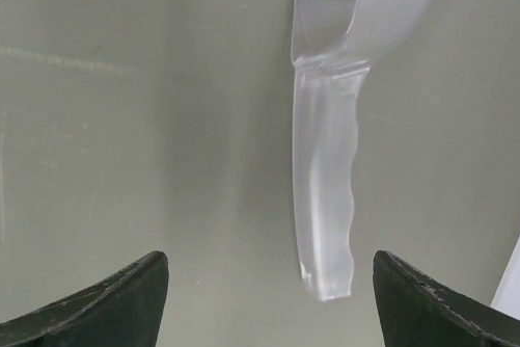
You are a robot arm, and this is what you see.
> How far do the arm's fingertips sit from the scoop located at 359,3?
11.7 cm
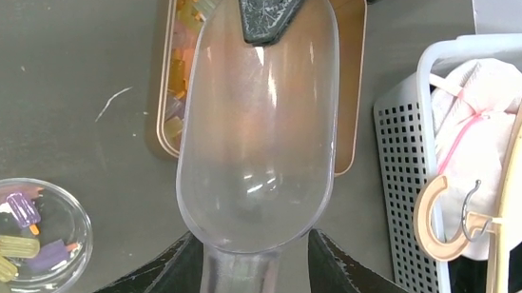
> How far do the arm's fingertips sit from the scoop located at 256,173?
2.6 cm
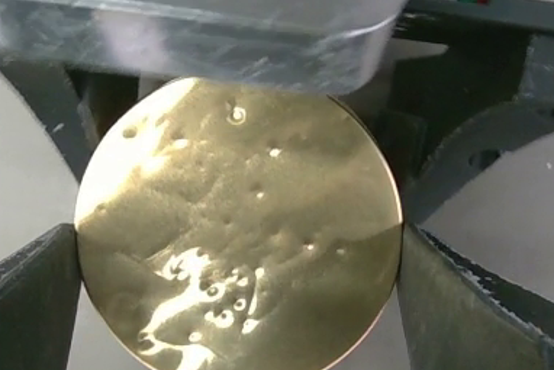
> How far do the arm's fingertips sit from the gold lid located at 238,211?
1.3 cm
